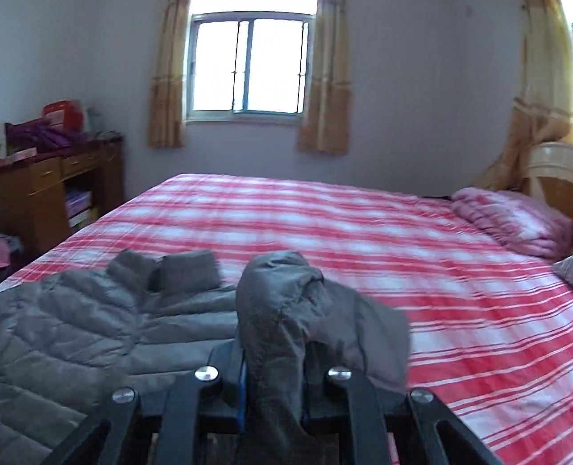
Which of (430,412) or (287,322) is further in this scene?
(287,322)

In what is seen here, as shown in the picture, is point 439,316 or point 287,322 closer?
point 287,322

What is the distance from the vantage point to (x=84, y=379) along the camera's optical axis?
20.6cm

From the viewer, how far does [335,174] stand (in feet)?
7.042

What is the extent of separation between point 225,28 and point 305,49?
70.0 cm

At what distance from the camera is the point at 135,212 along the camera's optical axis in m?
0.778

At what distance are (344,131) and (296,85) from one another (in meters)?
0.561

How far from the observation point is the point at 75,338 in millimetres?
256

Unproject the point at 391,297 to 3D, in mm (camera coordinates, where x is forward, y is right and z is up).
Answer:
(474, 198, -118)

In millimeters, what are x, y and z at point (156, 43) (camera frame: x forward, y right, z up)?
(1731, -1068, 1661)

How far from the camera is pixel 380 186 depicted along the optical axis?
2156 mm

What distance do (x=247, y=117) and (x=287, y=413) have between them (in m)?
2.203

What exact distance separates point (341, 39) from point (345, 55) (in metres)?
0.143

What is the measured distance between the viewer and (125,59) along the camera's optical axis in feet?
5.762

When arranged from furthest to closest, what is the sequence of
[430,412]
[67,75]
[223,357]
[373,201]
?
[67,75] > [373,201] > [223,357] > [430,412]

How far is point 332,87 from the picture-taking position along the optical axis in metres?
1.827

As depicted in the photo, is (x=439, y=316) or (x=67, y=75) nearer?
(x=439, y=316)

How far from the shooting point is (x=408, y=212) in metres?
1.045

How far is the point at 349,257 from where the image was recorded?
61.4cm

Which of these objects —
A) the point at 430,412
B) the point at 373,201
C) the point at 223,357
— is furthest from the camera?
the point at 373,201

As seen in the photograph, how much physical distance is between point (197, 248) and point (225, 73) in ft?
6.411

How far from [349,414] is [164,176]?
2.417m

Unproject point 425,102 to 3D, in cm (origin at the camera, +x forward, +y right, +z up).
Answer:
(188.3, 117.0, 110.0)
